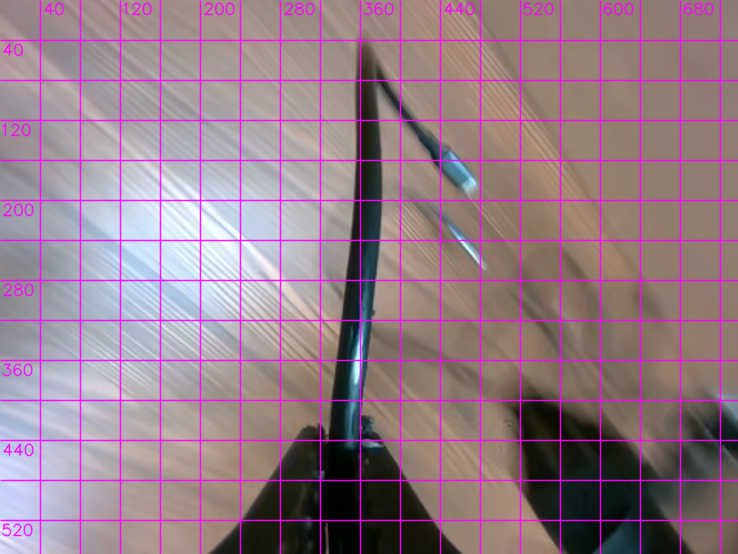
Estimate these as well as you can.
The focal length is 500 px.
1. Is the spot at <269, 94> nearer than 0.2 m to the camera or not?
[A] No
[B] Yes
A
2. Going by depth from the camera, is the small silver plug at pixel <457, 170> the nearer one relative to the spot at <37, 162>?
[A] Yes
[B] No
B
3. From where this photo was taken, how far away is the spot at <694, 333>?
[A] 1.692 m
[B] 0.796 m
B
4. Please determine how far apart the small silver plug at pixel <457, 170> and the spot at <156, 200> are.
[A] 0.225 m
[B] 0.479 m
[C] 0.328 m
C
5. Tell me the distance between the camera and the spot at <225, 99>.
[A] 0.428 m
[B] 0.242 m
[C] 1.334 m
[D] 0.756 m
A
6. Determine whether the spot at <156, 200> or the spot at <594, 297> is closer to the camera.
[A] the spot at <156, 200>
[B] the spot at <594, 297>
A
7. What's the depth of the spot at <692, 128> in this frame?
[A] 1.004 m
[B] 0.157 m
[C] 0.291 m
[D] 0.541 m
D
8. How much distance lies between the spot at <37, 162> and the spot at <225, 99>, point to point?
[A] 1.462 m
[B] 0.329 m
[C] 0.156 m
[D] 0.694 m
C
